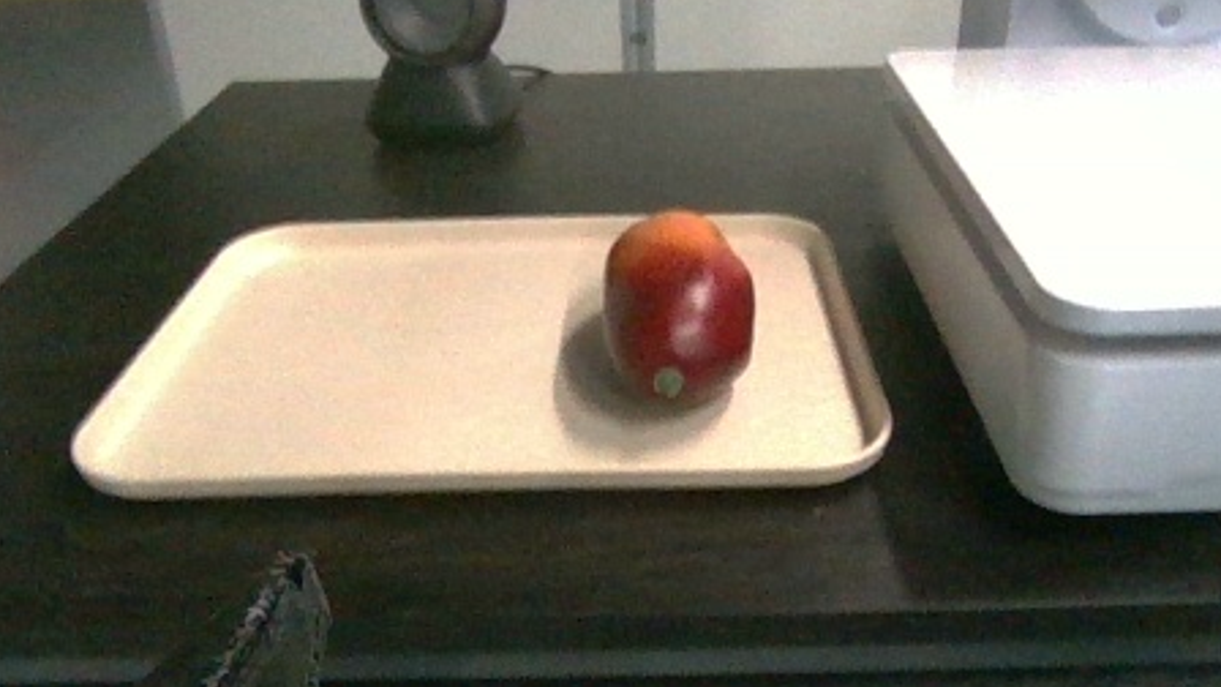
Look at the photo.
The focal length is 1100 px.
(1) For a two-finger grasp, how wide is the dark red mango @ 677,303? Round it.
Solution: 6 cm
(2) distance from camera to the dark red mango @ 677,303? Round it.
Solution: 41 cm
